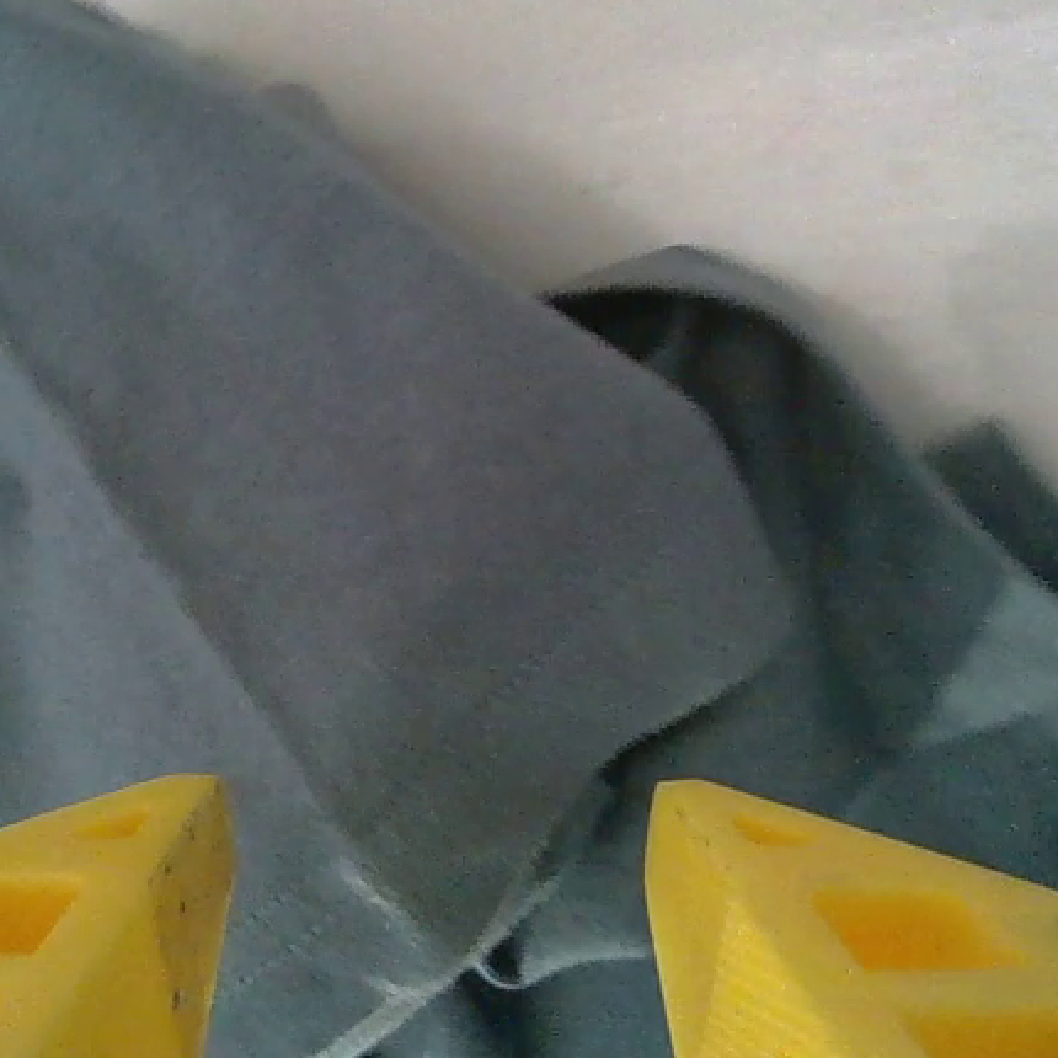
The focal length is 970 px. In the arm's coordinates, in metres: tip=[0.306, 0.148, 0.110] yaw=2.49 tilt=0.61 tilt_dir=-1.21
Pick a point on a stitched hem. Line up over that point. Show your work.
Stitched hem: at (594, 724)
Going straight down, the gripper lands at: (582, 701)
Gap right in the picture ≈ 0.000 m
Gap up in the picture ≈ -0.004 m
Picture right, in the arm's axes = (cos(yaw), sin(yaw)) = (cos(2.49), sin(2.49)) = (-0.795, 0.606)
Picture up, in the arm's axes = (-sin(yaw), cos(yaw)) = (-0.606, -0.795)
Move = gap right × picture right + gap up × picture up = 0.000 × (-0.795, 0.606) + (-0.004) × (-0.606, -0.795) = (0.002, 0.003) m
Target = tip + move = (0.306, 0.148) + (0.002, 0.003) = (0.308, 0.151) m
Length of the move = √(0.002² + 0.003²) = 0.004 m
Already lined up (within 0.02 m)? 0.004 < 0.02, so yes
